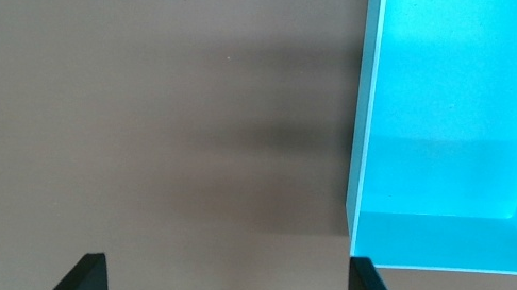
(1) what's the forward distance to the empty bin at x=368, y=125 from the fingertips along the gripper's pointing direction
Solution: 240 mm
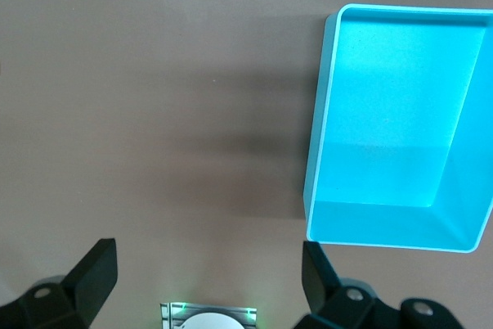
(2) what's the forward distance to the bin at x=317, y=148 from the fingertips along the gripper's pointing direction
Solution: 256 mm
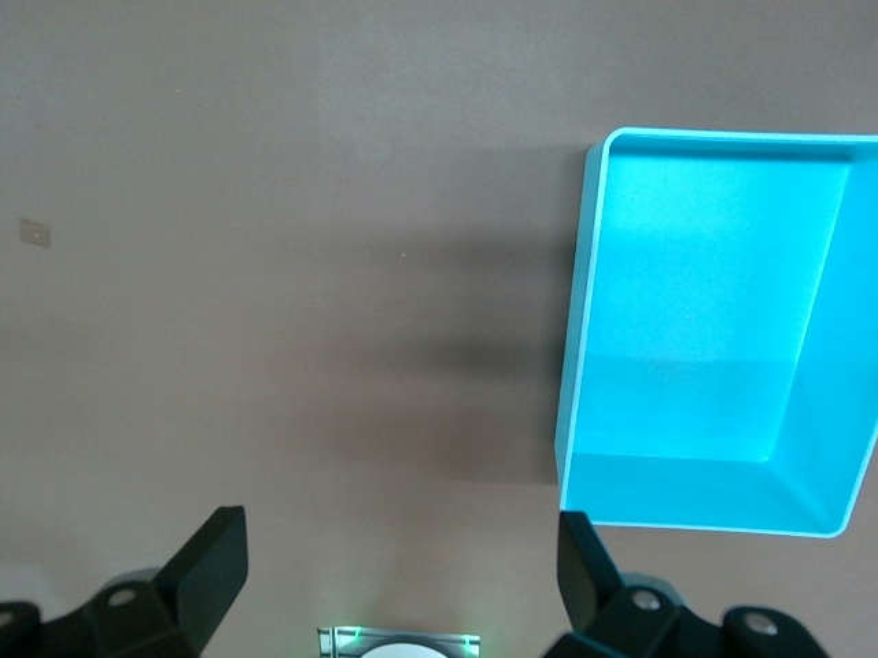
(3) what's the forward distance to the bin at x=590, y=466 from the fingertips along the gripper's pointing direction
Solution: 344 mm
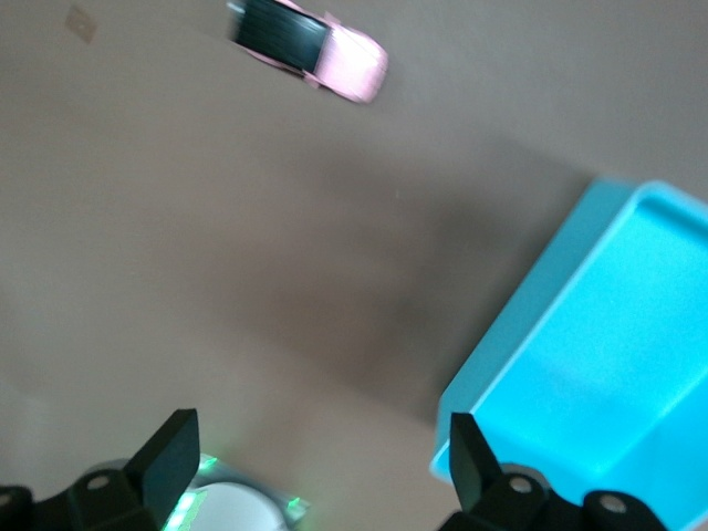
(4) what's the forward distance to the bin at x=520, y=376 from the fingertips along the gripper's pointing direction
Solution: 305 mm
